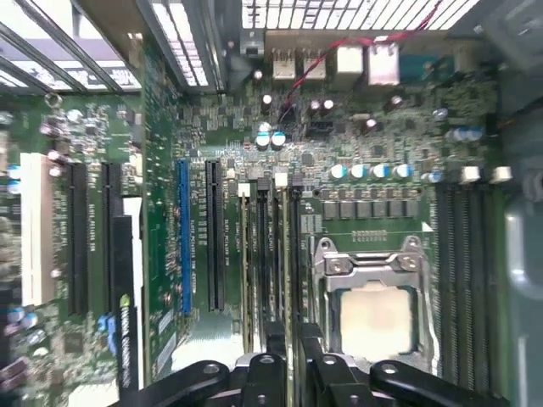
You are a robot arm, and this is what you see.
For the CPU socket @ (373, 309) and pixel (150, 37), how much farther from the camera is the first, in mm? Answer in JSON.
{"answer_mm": 64}
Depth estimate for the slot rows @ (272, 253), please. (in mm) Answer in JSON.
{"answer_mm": 206}
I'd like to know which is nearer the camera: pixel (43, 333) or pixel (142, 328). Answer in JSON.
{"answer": "pixel (142, 328)"}
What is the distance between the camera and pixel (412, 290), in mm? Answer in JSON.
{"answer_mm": 207}
